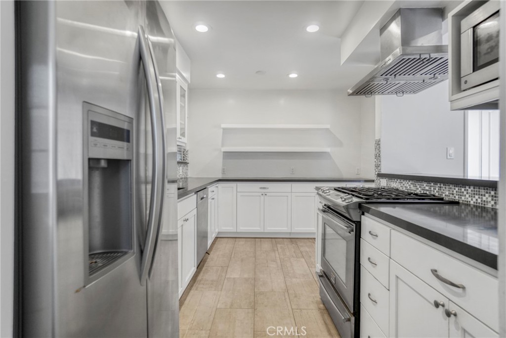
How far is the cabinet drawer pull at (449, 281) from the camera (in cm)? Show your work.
Edges: (430, 269), (464, 289)
Real span: about 12.8 cm
Apparent span = sqrt((464 - 430)^2 + (289 - 269)^2) = 39 px
Focal length: about 270 px
Distance = focal length * real span / apparent span = 270 * 12.8 / 39 = 88.6 cm
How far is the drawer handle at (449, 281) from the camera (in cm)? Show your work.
Edges: (430, 269), (464, 289)
Real span: about 12.8 cm
Apparent span = sqrt((464 - 430)^2 + (289 - 269)^2) = 39 px
Distance = focal length * real span / apparent span = 270 * 12.8 / 39 = 88.6 cm
